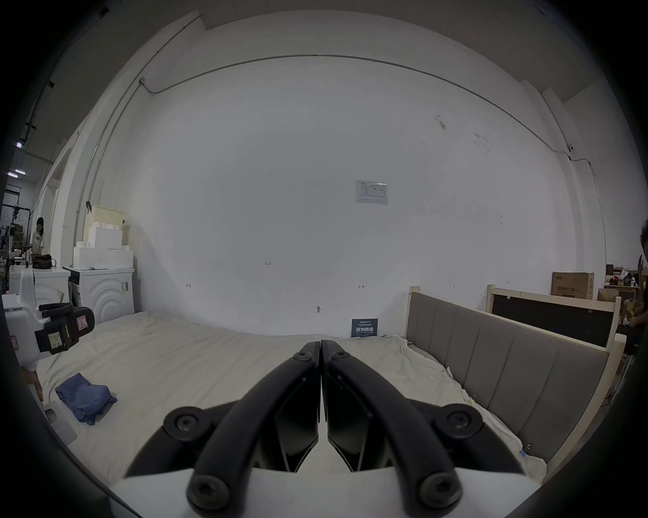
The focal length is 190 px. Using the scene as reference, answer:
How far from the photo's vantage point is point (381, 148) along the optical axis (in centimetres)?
122.3

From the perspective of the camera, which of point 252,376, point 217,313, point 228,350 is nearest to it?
point 252,376

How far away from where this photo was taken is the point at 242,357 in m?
0.783

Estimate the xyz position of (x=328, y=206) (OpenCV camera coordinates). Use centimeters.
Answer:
(2.8, -34.2, 121.4)

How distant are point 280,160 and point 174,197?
94.0cm

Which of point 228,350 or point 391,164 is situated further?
point 391,164

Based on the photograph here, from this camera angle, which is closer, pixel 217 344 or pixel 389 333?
pixel 217 344

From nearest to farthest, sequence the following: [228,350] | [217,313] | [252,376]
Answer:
1. [252,376]
2. [228,350]
3. [217,313]

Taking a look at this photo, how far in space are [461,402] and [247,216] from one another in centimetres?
146.9

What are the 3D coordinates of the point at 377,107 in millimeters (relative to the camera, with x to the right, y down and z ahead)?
(445, -1262, 1228)

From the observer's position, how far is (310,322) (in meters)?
1.195

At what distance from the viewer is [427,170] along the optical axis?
4.015 ft

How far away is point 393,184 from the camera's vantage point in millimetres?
1221

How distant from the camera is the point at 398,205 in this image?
4.000 ft

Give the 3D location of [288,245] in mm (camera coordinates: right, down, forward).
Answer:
(-231, -89, 1207)

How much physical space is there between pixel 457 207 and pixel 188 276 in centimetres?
210.7

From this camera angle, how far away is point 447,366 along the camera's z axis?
605 mm

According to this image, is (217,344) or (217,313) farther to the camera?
(217,313)

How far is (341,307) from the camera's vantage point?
1201 millimetres

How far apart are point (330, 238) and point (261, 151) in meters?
0.832

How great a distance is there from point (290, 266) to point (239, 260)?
35.3 centimetres

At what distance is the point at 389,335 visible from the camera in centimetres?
113.4

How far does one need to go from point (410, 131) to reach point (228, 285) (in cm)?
181.7
